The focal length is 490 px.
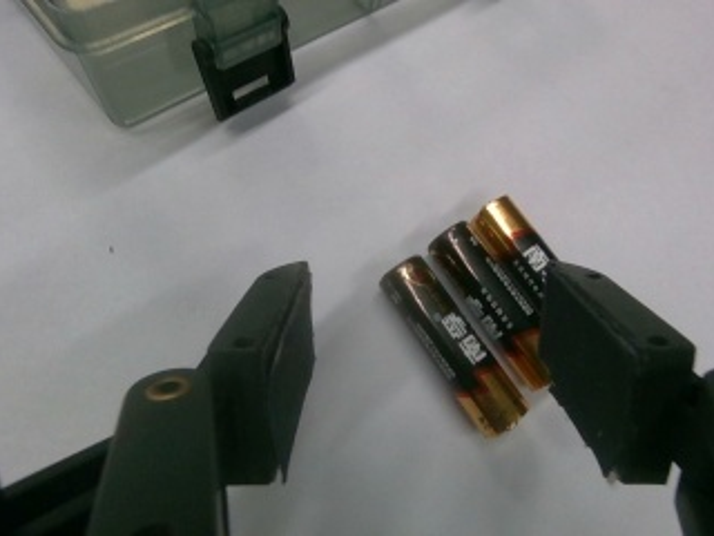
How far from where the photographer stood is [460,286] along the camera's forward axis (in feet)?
0.446

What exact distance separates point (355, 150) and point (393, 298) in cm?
5.3

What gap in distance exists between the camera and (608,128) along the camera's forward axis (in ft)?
0.584

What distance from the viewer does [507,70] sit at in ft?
0.589

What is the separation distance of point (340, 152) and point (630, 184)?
106mm

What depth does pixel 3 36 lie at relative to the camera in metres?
0.149

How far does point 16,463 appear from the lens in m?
0.112

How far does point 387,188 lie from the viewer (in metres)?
0.152

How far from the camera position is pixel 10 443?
0.371 feet

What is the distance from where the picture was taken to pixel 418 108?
0.166 meters

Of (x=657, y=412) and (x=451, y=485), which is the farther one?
(x=451, y=485)

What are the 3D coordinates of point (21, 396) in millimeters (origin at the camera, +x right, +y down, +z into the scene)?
(-79, 30, 117)

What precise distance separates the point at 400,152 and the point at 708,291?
0.381 ft

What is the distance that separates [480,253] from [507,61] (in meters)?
0.091

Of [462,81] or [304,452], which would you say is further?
[462,81]

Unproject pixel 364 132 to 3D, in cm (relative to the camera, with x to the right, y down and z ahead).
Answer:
(0.3, -4.4, 15.8)

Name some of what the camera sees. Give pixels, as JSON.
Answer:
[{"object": "clear grey compartment box", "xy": [123, 94]}]

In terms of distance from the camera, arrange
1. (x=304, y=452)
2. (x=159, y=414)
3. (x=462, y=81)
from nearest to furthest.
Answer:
1. (x=159, y=414)
2. (x=304, y=452)
3. (x=462, y=81)
